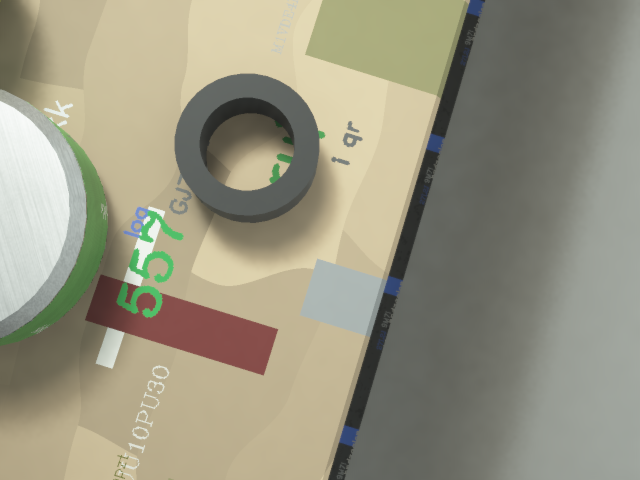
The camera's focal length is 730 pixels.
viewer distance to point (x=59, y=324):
254 mm
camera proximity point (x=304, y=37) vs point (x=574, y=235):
point (x=304, y=37)
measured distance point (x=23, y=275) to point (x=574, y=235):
331 mm
